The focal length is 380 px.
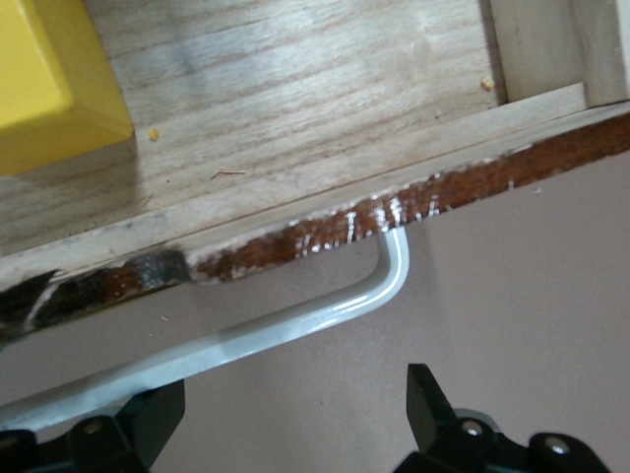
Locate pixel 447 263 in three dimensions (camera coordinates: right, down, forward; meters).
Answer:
(0.097, 0.017, 0.287)

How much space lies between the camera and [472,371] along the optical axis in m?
0.297

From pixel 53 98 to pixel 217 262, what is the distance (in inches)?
2.31

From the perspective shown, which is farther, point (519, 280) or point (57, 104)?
point (519, 280)

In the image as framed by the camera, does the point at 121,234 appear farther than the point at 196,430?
No

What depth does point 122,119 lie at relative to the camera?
12.7cm

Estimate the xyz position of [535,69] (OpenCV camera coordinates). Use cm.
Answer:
(7.8, -6.1, 13.6)

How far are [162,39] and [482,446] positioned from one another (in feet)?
0.535

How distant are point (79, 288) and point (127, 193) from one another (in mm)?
62

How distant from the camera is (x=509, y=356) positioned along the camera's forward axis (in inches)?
11.82

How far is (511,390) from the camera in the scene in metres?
0.303

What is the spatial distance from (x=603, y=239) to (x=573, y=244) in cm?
2.7

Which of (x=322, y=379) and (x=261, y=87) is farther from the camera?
(x=322, y=379)

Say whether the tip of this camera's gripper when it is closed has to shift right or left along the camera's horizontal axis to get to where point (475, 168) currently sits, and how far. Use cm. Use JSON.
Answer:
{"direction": "right", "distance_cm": 5.1}

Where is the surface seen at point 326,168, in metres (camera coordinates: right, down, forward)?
(0.003, -0.022, 0.117)

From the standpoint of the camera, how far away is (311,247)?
0.093m

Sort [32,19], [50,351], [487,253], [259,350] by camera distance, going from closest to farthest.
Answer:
[32,19]
[259,350]
[50,351]
[487,253]

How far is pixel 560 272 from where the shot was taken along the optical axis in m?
0.301

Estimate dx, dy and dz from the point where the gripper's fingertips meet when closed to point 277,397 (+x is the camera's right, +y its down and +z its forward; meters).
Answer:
(-0.019, 0.051, 0.111)

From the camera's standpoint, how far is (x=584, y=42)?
116 millimetres

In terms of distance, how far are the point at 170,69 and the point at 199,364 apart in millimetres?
104

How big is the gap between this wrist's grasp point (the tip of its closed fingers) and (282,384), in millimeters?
119

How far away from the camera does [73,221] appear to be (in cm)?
13.8

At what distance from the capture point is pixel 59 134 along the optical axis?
11.0 cm

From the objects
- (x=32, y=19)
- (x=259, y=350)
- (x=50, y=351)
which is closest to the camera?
(x=32, y=19)

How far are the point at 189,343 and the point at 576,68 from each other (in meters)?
0.156

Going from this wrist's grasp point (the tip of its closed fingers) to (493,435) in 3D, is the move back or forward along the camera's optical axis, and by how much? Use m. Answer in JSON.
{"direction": "back", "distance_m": 0.061}
